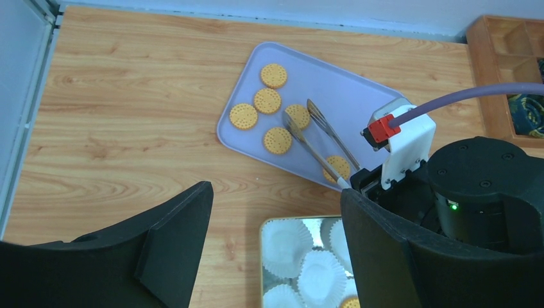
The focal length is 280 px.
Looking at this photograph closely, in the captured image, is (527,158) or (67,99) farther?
(67,99)

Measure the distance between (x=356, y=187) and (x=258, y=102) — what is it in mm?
257

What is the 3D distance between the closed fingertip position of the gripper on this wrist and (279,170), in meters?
0.313

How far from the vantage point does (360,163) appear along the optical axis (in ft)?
1.567

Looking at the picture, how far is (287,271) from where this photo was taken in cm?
39.9

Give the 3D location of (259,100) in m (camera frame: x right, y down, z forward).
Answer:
(-0.030, -0.098, 0.481)

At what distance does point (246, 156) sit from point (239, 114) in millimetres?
72

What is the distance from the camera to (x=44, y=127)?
17.22 inches

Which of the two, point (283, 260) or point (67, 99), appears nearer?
point (283, 260)

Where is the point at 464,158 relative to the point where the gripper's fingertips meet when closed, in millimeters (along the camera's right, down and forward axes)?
(128, -17, 36)

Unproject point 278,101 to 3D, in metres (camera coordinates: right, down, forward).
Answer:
(0.002, -0.097, 0.485)

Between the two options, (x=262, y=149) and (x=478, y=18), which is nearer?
(x=262, y=149)

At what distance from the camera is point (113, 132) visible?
44.8cm

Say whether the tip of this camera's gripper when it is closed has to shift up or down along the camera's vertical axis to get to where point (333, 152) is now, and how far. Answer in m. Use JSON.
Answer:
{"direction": "up", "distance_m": 0.026}

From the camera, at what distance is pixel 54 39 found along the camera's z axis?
0.496 metres

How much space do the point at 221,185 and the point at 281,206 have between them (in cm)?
10.4

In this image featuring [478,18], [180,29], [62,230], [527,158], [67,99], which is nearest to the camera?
[527,158]

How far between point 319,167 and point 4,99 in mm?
529

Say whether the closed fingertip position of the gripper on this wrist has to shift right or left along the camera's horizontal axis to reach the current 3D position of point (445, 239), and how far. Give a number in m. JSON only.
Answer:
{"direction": "right", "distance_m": 0.051}

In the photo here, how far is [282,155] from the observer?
46.6 centimetres

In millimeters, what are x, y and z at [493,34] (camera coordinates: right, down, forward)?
(465, -261, 587)

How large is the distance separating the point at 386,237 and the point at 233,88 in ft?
1.462

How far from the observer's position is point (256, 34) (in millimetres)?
529

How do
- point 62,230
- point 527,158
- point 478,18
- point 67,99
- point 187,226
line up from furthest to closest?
point 478,18 → point 67,99 → point 62,230 → point 527,158 → point 187,226

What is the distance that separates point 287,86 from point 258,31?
0.130 m

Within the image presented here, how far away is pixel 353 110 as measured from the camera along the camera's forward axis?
0.505m

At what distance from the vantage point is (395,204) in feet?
0.904
